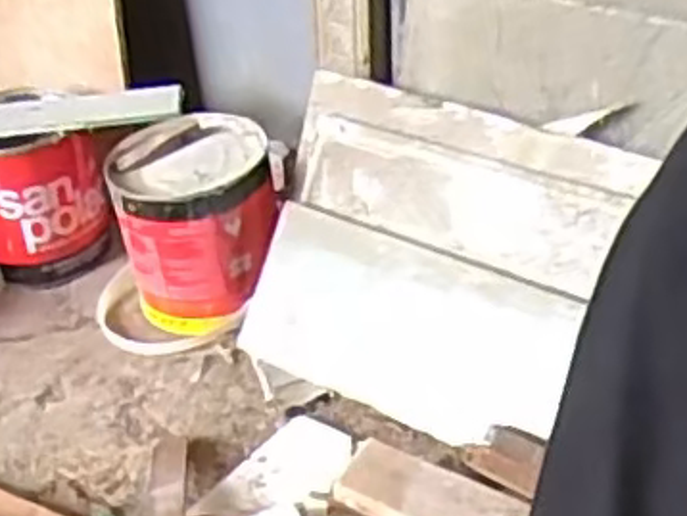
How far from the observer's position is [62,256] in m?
1.126

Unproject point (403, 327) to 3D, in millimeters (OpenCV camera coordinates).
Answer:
(49, 57, 927)

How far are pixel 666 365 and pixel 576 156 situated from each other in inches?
21.37

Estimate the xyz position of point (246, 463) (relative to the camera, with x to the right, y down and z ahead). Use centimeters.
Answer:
(-7.8, 16.6, 89.9)

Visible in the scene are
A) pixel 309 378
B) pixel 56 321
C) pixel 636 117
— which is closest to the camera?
pixel 636 117

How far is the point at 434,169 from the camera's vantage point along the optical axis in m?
0.939

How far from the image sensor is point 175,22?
1.264 metres

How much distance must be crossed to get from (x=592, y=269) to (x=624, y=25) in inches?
7.21

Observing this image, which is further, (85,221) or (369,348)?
(85,221)

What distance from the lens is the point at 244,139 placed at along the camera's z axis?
3.424 ft

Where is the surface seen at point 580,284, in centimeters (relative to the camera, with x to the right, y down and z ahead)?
(18.0, 2.1, 86.9)

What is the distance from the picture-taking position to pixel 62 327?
1075 millimetres

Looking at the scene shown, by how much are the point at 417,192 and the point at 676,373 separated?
1.971 feet

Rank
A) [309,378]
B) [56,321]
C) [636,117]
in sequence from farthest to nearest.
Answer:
[56,321] → [309,378] → [636,117]

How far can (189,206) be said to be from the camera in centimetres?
97.3

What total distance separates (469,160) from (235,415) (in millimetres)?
291

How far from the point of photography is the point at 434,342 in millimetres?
915

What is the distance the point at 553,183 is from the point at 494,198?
49mm

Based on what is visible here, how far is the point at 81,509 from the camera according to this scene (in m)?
0.873

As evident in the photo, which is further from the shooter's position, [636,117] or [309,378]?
[309,378]

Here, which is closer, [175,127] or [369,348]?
[369,348]

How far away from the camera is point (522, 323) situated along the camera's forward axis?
879 millimetres

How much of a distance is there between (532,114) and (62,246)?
48.9 centimetres
